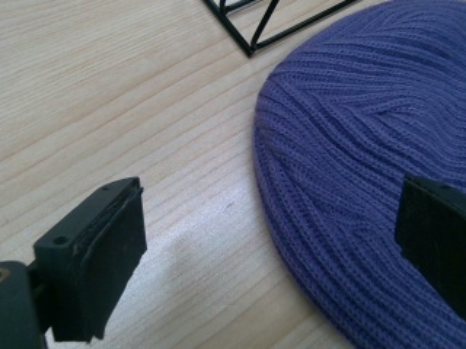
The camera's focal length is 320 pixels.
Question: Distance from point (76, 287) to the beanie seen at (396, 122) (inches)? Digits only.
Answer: 6.0

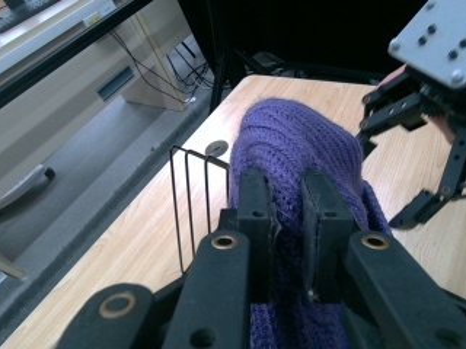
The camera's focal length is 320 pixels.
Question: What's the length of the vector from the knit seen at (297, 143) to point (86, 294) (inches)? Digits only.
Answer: 19.8

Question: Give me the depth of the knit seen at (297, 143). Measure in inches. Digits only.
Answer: 4.6

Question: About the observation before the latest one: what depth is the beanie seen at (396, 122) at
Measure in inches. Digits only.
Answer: 6.0

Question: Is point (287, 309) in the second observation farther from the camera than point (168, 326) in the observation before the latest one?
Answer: nope

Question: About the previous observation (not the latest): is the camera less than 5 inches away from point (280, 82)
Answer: nope

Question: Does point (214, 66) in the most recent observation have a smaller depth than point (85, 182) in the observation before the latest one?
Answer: nope

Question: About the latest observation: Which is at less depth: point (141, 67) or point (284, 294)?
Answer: point (284, 294)

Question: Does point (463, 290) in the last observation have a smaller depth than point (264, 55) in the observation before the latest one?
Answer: nope

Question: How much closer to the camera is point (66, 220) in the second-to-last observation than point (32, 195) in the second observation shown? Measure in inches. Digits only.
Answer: 68.3

